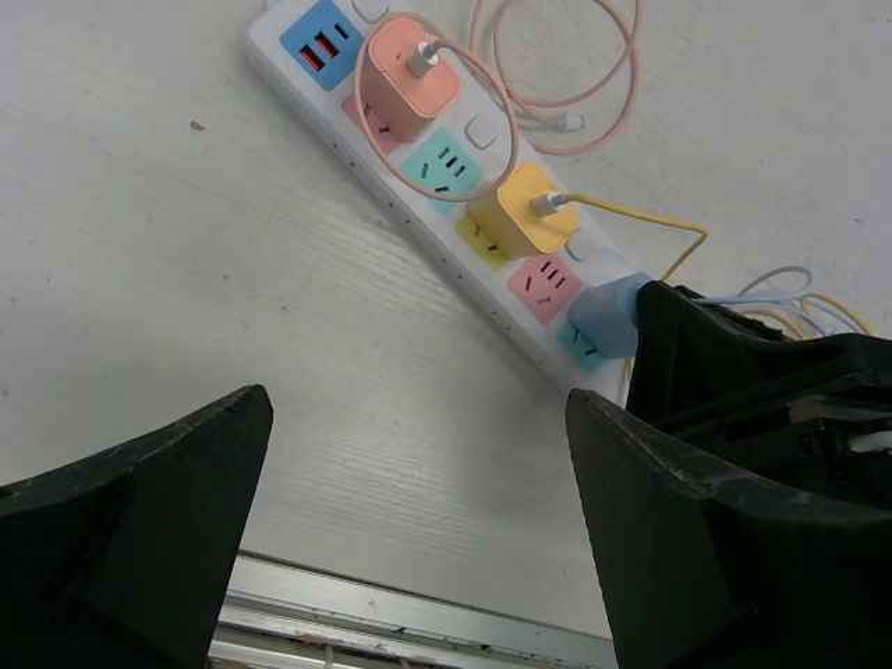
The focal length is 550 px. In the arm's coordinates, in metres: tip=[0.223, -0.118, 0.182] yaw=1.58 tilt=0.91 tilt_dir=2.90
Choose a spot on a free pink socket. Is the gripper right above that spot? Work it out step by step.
Free pink socket: at (544, 285)
Going straight down, the gripper lands at: (337, 364)
Error right in the picture ≈ 0.109 m
Error up in the picture ≈ 0.045 m
Picture right, in the arm's axes = (cos(yaw), sin(yaw)) = (cos(1.58), sin(1.58)) = (-0.009, 1.000)
Picture up, in the arm's axes = (-sin(yaw), cos(yaw)) = (-1.000, -0.009)
Move = error right × picture right + error up × picture up = 0.109 × (-0.009, 1.000) + 0.045 × (-1.000, -0.009) = (-0.046, 0.109) m
New position = tip + move = (0.223, -0.118) + (-0.046, 0.109) = (0.177, -0.009) m
Length of the move = √((-0.046)² + 0.109²) = 0.118 m
Lined up (within 0.02 m)? 0.118 ≥ 0.02, so no
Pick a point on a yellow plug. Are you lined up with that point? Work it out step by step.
Yellow plug: at (521, 233)
Going straight down, the gripper lands at: (337, 364)
Error right in the picture ≈ 0.077 m
Error up in the picture ≈ 0.065 m
Picture right, in the arm's axes = (cos(yaw), sin(yaw)) = (cos(1.58), sin(1.58)) = (-0.009, 1.000)
Picture up, in the arm's axes = (-sin(yaw), cos(yaw)) = (-1.000, -0.009)
Move = error right × picture right + error up × picture up = 0.077 × (-0.009, 1.000) + 0.065 × (-1.000, -0.009) = (-0.066, 0.076) m
New position = tip + move = (0.223, -0.118) + (-0.066, 0.076) = (0.157, -0.042) m
Length of the move = √((-0.066)² + 0.076²) = 0.101 m
Lined up (within 0.02 m)? 0.101 ≥ 0.02, so no
